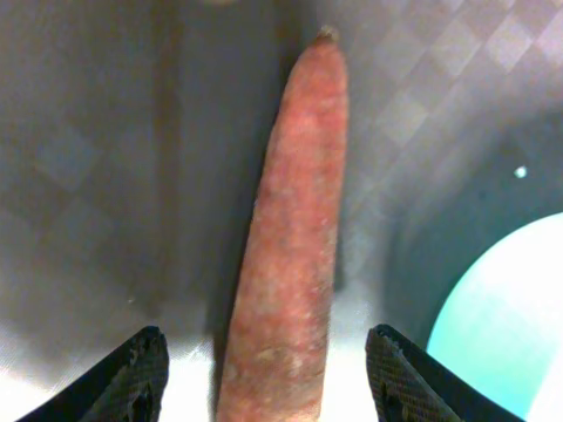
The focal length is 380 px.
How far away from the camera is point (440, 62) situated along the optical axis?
108mm

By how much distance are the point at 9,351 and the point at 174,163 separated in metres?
0.063

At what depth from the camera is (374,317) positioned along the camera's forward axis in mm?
117

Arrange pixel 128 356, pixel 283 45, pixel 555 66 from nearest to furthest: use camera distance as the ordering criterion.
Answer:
1. pixel 128 356
2. pixel 283 45
3. pixel 555 66

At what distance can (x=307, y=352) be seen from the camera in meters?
0.091

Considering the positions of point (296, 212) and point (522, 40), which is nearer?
point (296, 212)

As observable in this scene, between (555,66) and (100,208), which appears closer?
(100,208)

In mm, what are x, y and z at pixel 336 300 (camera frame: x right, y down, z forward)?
(16, 26, 113)

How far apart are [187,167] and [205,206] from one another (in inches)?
0.45

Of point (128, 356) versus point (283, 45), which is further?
point (283, 45)

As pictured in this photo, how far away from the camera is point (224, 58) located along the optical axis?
9.3 centimetres

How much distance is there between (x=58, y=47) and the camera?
0.084m

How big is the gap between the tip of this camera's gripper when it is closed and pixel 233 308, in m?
0.012

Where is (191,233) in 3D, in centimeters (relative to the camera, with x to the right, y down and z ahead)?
(-2.4, 0.6, 9.9)

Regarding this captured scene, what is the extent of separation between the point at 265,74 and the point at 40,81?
5.3 cm

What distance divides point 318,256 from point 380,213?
0.031 meters

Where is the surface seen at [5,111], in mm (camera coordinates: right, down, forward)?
(-63, -23, 83)

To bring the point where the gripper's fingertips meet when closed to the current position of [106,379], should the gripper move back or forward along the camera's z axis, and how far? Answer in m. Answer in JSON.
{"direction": "back", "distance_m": 0.030}

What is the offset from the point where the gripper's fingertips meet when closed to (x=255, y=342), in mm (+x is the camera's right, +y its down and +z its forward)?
(-1, -2, -4)

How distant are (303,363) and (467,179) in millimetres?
73

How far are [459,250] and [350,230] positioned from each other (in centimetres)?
3.8

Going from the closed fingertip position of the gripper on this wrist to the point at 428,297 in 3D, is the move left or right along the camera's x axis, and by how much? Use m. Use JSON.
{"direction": "right", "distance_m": 0.051}

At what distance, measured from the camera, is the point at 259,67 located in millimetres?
96

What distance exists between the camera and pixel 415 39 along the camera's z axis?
0.344 feet

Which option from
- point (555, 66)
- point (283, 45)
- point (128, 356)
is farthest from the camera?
point (555, 66)

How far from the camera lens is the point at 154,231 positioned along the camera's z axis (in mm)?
96

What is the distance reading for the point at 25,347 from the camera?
9.3cm
